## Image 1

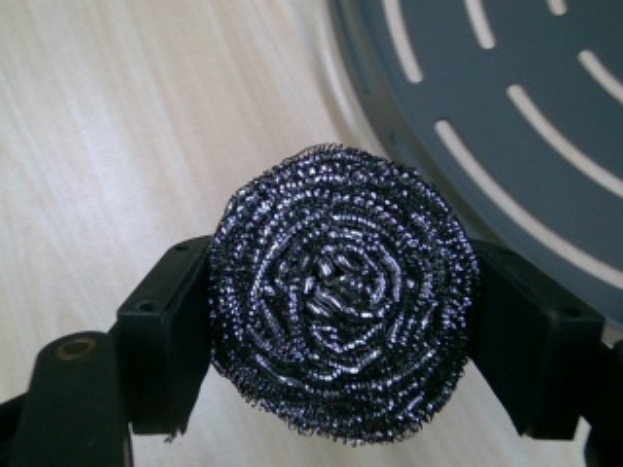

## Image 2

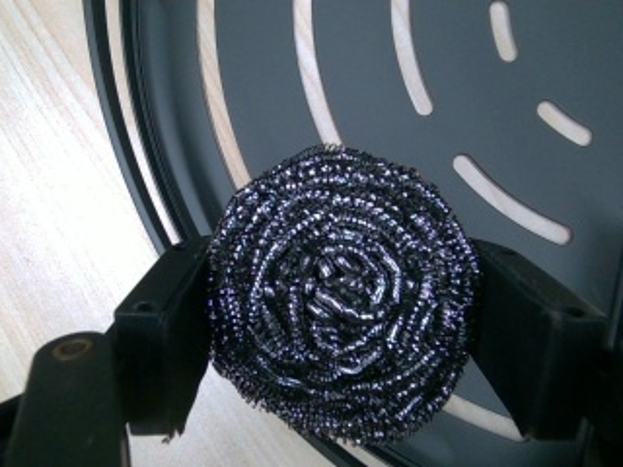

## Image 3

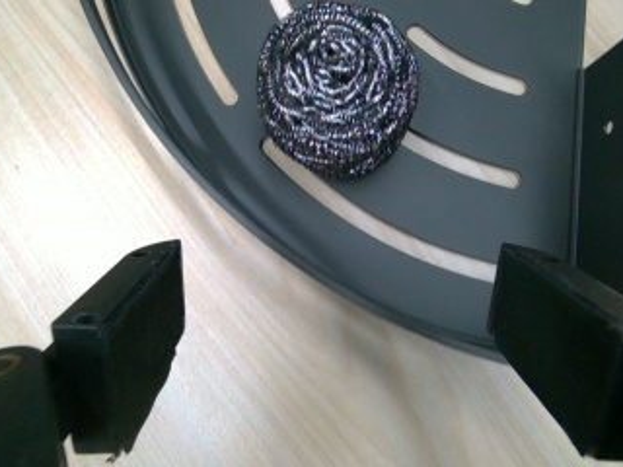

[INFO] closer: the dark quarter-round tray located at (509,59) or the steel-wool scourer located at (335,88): The steel-wool scourer
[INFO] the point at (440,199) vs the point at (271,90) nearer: The point at (271,90)
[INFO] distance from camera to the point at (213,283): 0.18 m
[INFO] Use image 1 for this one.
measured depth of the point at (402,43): 0.21 m
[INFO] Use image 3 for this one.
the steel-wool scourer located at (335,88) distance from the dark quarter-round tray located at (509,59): 0.09 m
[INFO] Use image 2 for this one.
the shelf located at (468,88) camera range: 0.18 m
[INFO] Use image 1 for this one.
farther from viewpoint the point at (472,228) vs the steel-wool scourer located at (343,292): The point at (472,228)
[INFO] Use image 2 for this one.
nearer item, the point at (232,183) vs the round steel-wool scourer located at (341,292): The round steel-wool scourer located at (341,292)
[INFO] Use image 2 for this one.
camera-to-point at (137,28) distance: 0.17 m
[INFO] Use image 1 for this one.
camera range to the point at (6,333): 0.19 m
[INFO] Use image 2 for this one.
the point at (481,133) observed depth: 0.18 m
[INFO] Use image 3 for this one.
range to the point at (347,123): 0.14 m
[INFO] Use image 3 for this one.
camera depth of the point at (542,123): 0.18 m
